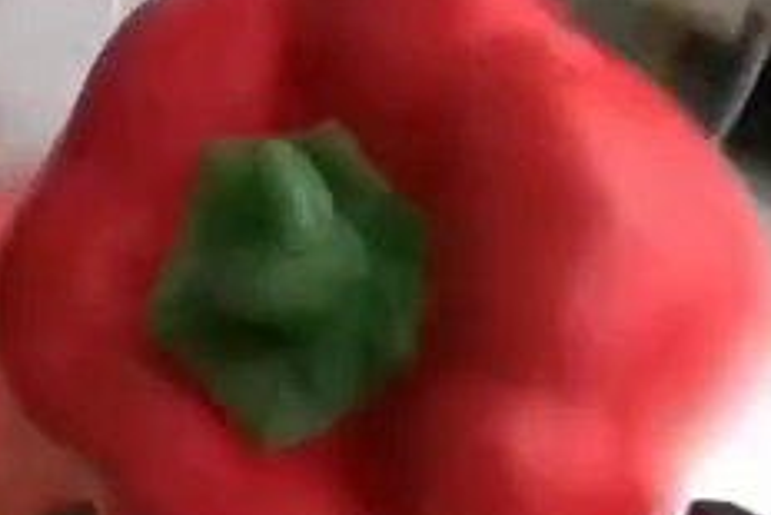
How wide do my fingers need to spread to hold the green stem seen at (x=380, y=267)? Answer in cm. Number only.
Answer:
2.3
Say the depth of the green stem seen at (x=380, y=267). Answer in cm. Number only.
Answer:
8.9
